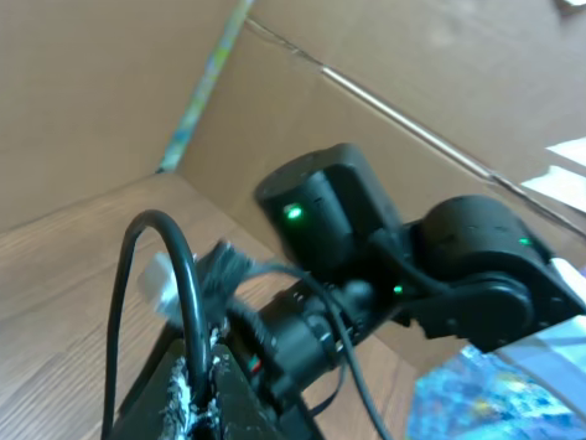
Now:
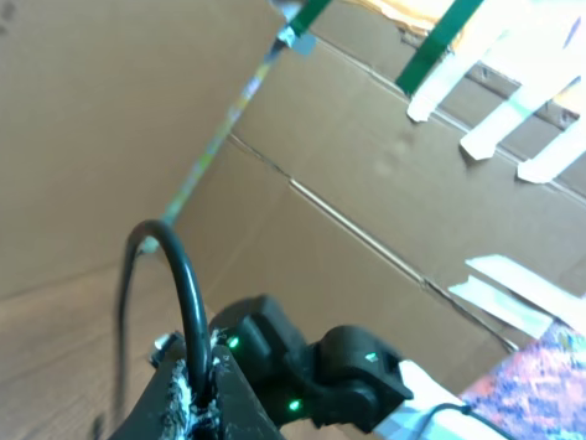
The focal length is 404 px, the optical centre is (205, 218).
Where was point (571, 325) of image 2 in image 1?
out of view
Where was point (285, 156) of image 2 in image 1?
[315, 38]
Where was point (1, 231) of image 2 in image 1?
out of view
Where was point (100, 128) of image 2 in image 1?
[75, 15]
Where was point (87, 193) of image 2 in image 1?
[78, 104]
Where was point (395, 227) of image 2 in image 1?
[456, 113]
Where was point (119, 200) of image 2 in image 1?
[121, 110]
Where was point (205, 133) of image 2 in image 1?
[215, 19]
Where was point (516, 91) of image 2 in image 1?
out of view
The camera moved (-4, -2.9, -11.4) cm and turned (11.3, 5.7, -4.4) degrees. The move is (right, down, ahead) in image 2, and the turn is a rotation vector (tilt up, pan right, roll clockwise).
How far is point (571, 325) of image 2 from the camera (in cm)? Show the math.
Match in image 1: out of view, so can't triangulate
Depth by eye ~ 79.0 cm
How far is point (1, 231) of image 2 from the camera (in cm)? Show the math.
Match in image 1: out of view, so can't triangulate
Depth by eye ~ 68.5 cm
